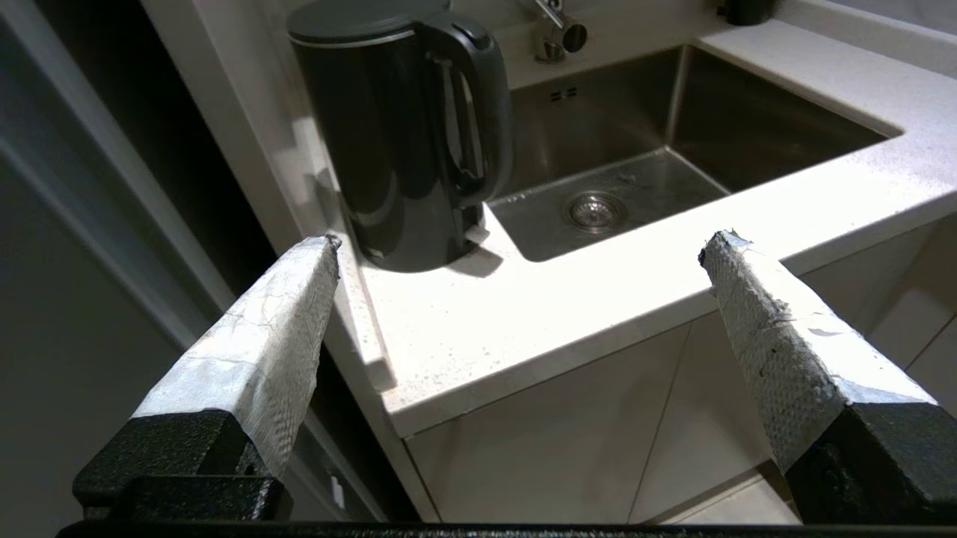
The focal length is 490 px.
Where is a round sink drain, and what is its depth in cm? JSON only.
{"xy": [596, 211], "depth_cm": 87.9}
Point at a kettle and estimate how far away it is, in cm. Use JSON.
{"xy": [386, 51], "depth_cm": 34.3}
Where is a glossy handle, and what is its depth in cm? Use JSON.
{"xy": [453, 36], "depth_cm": 32.5}
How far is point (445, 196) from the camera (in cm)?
43.8
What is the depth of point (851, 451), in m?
0.076
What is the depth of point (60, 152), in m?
0.160
